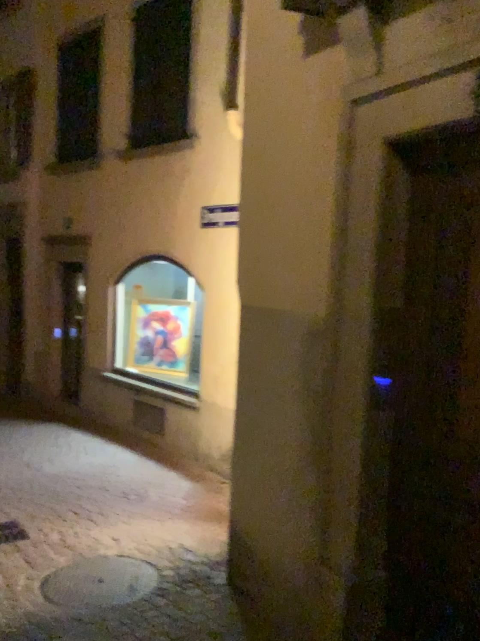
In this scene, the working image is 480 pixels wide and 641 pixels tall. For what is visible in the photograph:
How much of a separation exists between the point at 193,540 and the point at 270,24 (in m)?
3.35

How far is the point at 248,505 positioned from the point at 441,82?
2482 mm

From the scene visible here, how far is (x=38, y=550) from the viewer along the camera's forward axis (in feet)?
15.1

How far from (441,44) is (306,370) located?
1.56m

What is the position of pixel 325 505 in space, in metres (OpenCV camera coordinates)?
(0.41, 0.88, 3.30)

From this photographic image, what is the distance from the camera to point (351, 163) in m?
3.23

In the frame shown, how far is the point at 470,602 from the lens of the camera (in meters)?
2.77

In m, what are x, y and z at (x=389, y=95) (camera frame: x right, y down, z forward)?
(0.63, -0.94, 2.97)

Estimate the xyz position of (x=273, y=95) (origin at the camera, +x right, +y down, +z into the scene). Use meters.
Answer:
(0.18, -1.22, 3.84)

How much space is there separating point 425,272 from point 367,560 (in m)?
1.33

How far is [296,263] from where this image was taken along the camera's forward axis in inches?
146

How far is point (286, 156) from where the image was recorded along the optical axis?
3.77 metres

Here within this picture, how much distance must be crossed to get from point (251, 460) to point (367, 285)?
55.4 inches

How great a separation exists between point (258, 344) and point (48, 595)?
6.17ft

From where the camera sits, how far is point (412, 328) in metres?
3.04

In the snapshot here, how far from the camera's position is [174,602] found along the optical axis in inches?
151

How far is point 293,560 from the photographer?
3.58 metres

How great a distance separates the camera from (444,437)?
2963 mm
